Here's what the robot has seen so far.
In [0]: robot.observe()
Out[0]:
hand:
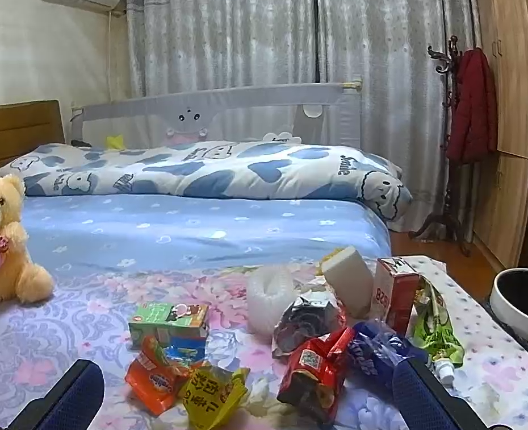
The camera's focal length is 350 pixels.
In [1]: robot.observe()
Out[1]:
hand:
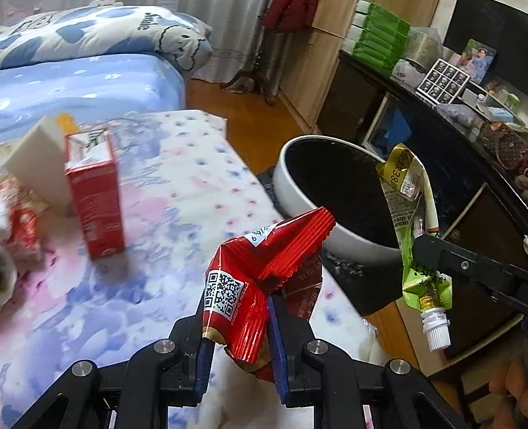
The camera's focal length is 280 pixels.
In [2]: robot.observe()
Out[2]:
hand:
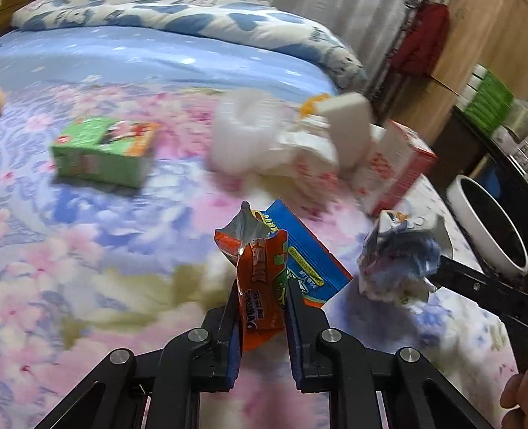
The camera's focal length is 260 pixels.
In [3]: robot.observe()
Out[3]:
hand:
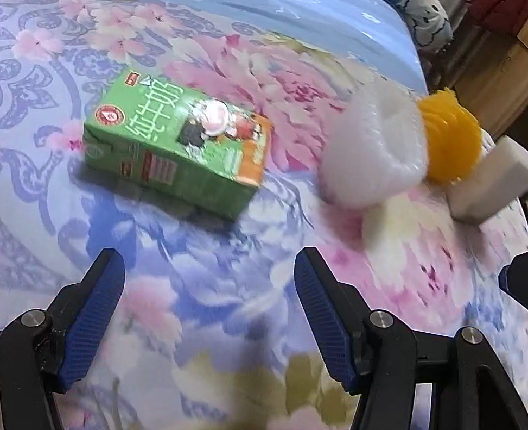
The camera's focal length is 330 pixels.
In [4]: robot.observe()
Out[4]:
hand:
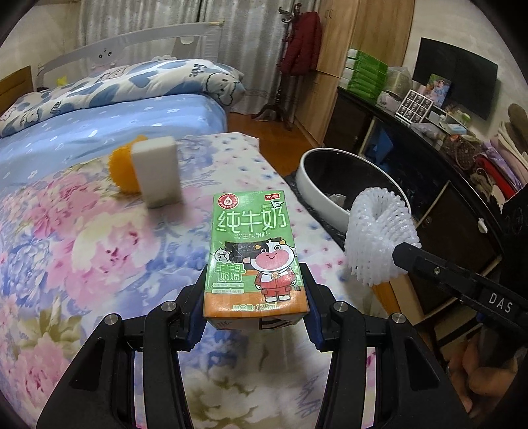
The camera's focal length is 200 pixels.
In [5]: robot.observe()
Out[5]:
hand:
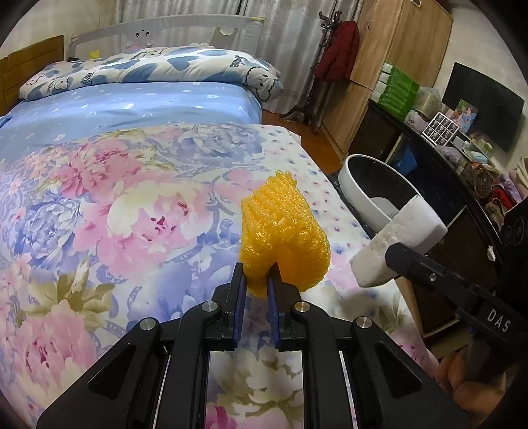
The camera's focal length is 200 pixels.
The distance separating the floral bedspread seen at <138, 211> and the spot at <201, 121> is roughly 29 cm.
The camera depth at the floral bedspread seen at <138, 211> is 19 cm.
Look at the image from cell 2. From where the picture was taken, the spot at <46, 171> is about 17 cm away.
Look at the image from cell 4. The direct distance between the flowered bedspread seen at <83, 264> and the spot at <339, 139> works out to 153 cm.
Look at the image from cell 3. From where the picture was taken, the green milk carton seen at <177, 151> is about 14 cm away.
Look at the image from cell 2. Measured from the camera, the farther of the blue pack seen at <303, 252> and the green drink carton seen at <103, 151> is the green drink carton.
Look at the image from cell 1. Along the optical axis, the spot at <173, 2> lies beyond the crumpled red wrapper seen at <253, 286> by 99 cm.
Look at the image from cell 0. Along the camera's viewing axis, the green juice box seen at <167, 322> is 36 cm out.
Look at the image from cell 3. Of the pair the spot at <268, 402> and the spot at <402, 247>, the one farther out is the spot at <402, 247>.
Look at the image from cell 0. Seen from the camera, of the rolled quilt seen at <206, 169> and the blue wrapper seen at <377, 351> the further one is the rolled quilt.
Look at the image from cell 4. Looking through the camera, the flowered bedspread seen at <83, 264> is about 16 cm away.
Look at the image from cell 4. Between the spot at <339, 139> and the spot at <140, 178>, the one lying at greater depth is the spot at <339, 139>.
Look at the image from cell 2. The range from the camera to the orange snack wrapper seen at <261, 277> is 10 cm.
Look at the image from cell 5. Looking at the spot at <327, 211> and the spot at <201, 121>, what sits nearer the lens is the spot at <327, 211>.
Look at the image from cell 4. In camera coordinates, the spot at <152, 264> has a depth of 18 cm.
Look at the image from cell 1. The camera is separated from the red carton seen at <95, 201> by 15 cm.
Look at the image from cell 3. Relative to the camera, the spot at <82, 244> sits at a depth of 13 cm.
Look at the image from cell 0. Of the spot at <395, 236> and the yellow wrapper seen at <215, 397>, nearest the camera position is the yellow wrapper seen at <215, 397>.
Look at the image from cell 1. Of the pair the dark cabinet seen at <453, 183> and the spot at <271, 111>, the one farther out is the spot at <271, 111>.
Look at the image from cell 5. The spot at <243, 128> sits 35 cm from the camera.
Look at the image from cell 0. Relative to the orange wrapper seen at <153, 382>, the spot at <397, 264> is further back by 8 cm.
